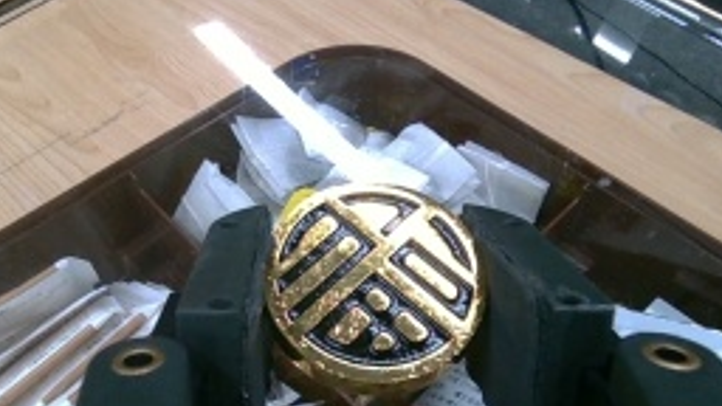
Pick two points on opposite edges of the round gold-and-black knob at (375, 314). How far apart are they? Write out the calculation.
Physical size ≈ 3.1 cm
Edges: (375, 184), (375, 390)
Size in the image = 390 - 184 = 206 px
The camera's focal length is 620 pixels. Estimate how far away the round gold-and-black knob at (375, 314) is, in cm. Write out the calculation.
Distance = focal length * physical size / size in the image = 620 * 3.1 / 206 = 9.3 cm
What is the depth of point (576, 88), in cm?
35.1
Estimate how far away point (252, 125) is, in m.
0.259
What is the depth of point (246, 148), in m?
0.254
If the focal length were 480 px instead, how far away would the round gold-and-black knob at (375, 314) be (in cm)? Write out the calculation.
Distance = focal length * physical size / size in the image = 480 * 3.1 / 206 = 7.2 cm
